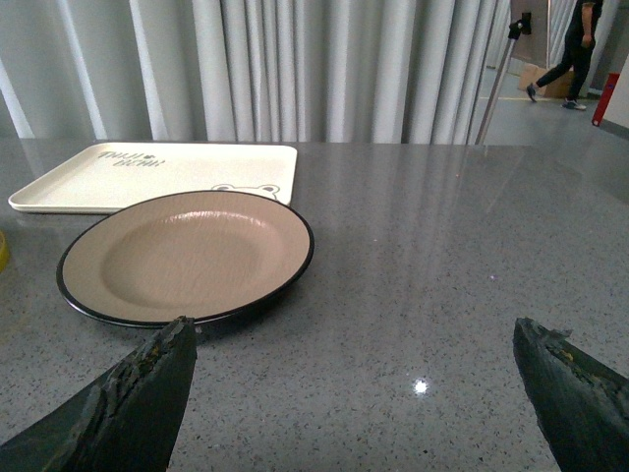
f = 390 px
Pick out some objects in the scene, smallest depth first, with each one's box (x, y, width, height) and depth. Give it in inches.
- beige plate: [57, 191, 257, 136], 15.6 in
- yellow object: [0, 231, 9, 41], 16.3 in
- cream rectangular tray: [9, 143, 288, 70], 24.7 in
- white curtain: [0, 0, 496, 144], 29.6 in

